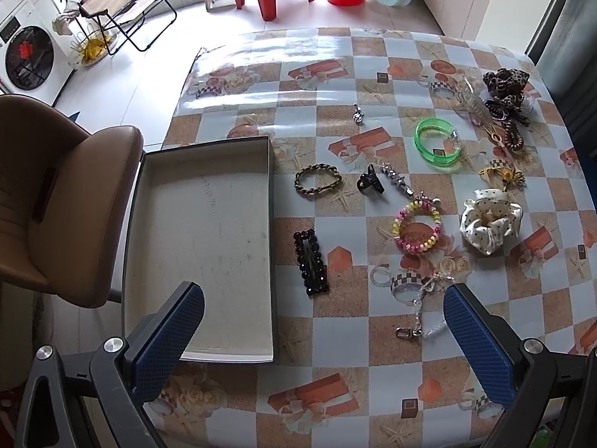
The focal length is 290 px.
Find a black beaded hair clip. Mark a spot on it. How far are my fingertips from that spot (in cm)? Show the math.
Where the fingertips would meet: pixel (321, 276), depth ≈ 13.1 cm
Black beaded hair clip: pixel (312, 266), depth ≈ 34.5 cm
Forward = object depth − fingertip depth = 34.5 − 13.1 = 21.4 cm
Right of the fingertips ≈ -1.2 cm
Down from the fingertips ≈ 4.4 cm
Distance = √(forward² + right² + down²) = √(21.4² + (-1.2)² + 4.4²) = 21.9 cm
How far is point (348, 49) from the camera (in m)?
0.50
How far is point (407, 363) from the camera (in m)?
0.30
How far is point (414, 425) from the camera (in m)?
0.26
